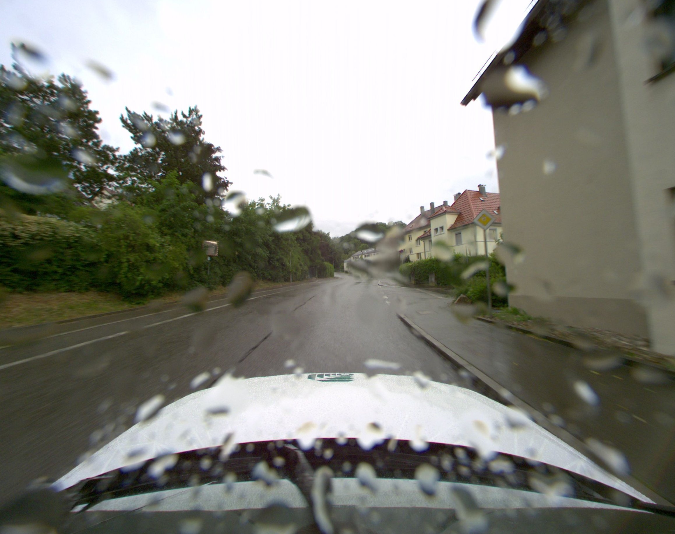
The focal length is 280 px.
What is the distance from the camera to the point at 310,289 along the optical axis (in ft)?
69.8

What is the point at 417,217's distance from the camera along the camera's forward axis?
6392 centimetres

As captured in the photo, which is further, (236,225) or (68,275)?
(236,225)

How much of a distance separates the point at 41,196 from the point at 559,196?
16183 millimetres

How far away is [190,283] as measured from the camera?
15.4m

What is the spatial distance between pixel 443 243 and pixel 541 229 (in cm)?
2737

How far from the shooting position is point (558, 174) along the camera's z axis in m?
6.20

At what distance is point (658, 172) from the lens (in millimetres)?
4026

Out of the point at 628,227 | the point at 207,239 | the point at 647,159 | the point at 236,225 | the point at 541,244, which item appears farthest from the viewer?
the point at 236,225

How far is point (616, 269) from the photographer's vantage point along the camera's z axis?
5117 millimetres

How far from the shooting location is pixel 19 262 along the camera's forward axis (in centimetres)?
820

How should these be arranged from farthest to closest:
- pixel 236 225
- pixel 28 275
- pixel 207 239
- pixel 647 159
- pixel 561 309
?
pixel 236 225
pixel 207 239
pixel 28 275
pixel 561 309
pixel 647 159

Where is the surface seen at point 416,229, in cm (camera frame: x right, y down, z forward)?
(1572, -751, 5789)

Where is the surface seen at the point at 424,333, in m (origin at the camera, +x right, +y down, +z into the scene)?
(1.86, 1.41, 6.18)

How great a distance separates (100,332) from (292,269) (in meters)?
25.1

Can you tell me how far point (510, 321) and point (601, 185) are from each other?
3.13m

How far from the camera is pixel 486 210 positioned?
7.42 m

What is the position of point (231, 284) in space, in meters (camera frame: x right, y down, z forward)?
(-7.82, 1.25, 20.31)

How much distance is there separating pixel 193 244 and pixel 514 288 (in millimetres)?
15075

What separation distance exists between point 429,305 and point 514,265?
3.60m

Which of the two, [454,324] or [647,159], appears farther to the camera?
[454,324]

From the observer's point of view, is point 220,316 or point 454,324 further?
point 220,316

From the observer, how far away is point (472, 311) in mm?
8198
